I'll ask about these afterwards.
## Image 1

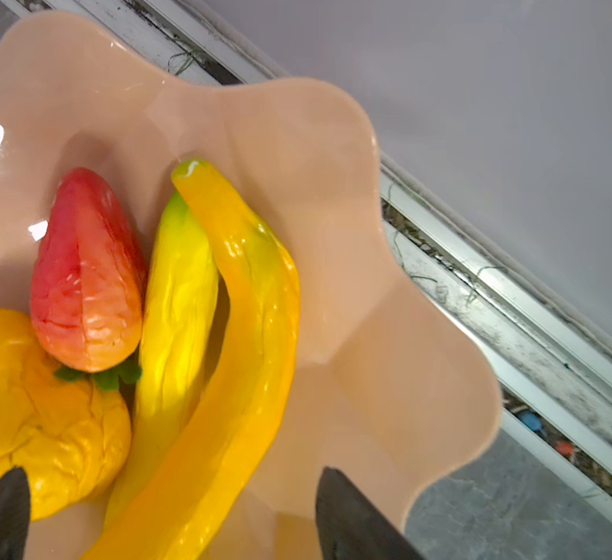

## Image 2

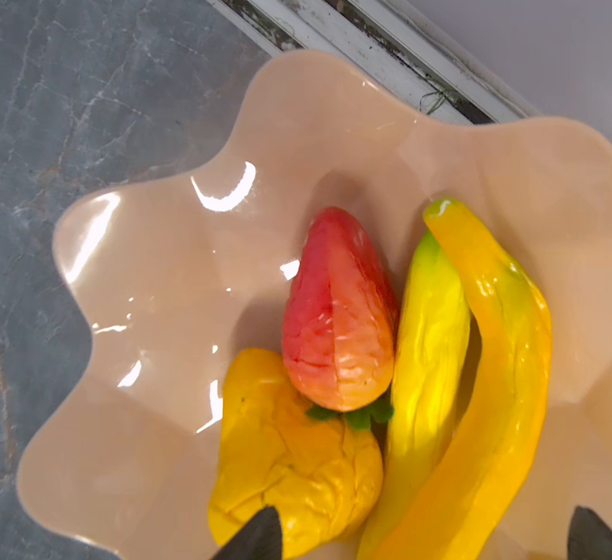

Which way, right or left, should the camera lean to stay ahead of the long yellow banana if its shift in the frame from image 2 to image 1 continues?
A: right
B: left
B
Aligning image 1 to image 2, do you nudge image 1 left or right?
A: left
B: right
B
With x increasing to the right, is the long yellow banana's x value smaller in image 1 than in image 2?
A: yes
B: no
A
